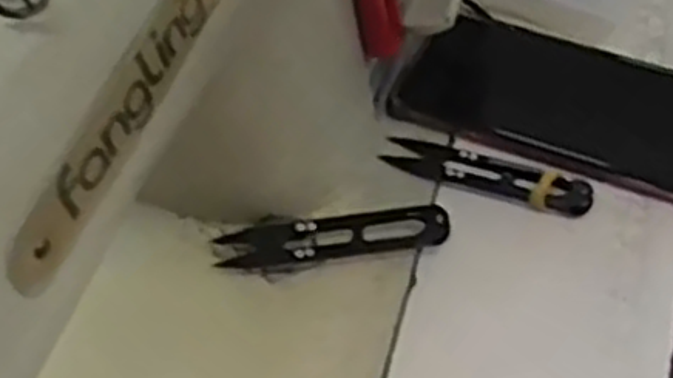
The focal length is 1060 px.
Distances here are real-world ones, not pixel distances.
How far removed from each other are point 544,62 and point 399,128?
0.094 m

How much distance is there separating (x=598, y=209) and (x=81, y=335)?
0.748ft

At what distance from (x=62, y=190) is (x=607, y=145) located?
1.179 ft

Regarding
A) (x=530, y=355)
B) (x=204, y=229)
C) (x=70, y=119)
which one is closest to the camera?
(x=70, y=119)

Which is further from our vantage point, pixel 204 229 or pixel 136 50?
pixel 204 229

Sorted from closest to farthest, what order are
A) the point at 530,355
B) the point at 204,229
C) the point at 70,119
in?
the point at 70,119, the point at 530,355, the point at 204,229

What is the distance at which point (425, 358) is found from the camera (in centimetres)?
43.4

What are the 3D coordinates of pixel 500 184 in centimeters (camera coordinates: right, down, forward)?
(7.5, -0.2, 47.9)

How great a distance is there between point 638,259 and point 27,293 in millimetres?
278

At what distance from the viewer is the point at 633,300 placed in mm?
442

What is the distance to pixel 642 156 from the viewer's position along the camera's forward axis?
1.797 ft

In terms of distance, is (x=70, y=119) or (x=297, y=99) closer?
(x=70, y=119)

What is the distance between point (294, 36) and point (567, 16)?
0.582 ft

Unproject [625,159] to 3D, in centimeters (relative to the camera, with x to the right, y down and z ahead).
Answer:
(15.6, -1.6, 55.7)

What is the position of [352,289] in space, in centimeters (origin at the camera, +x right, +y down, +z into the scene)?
(0.7, 4.3, 45.6)

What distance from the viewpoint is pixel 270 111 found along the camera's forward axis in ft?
1.429

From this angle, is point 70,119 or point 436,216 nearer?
point 70,119

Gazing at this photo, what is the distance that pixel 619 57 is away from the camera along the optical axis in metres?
0.521

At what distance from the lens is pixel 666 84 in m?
0.512

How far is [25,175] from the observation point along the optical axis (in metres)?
0.255

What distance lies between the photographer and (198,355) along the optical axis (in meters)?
0.444

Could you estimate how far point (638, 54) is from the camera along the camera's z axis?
0.518 meters

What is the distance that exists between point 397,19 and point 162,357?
17.2cm
